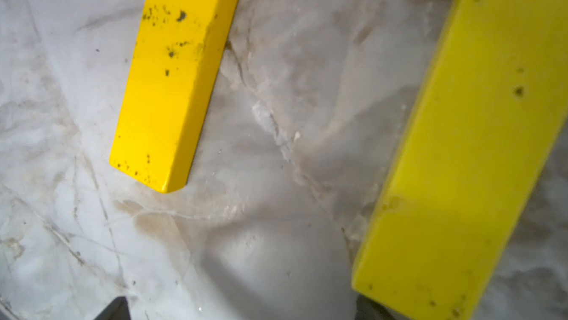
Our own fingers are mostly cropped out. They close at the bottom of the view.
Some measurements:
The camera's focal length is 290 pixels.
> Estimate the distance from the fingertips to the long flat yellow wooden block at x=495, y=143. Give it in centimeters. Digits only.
8.4
